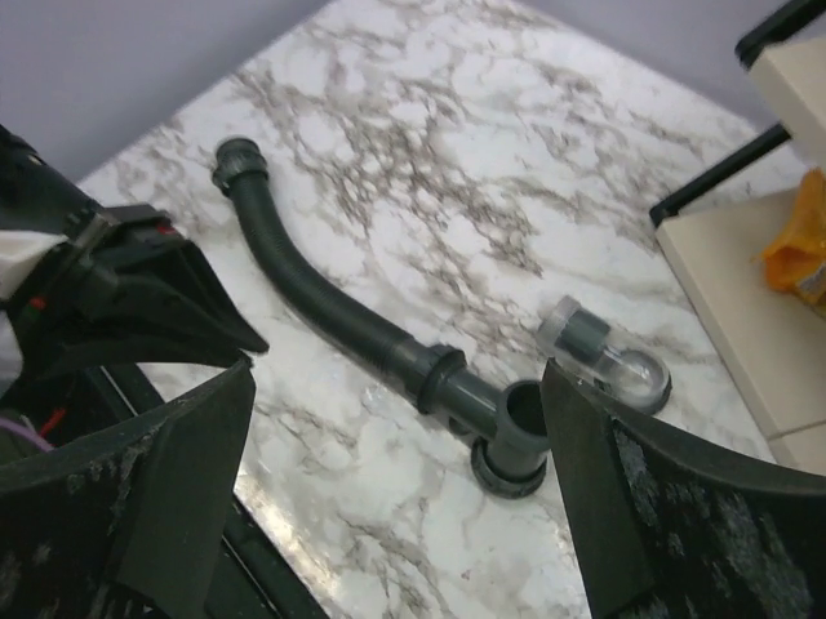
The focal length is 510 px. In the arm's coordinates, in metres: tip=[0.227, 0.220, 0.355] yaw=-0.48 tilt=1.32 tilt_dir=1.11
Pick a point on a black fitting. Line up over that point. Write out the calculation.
Black fitting: at (431, 374)
Going straight down, the gripper lands at: (447, 499)
Gap right in the picture ≈ -0.006 m
Gap up in the picture ≈ 0.095 m
Picture right, in the arm's axes = (cos(yaw), sin(yaw)) = (cos(-0.48), sin(-0.48)) = (0.887, -0.462)
Picture up, in the arm's axes = (-sin(yaw), cos(yaw)) = (0.462, 0.887)
Move = gap right * picture right + gap up * picture up = -0.006 * (0.887, -0.462) + 0.095 * (0.462, 0.887) = (0.039, 0.087) m
Target = tip + move = (0.227, 0.220) + (0.039, 0.087) = (0.266, 0.307) m
Distance to move = sqrt(0.039^2 + 0.087^2) = 0.095 m
Lined up to begin with (within 0.02 m)? 0.095 >= 0.02, so no
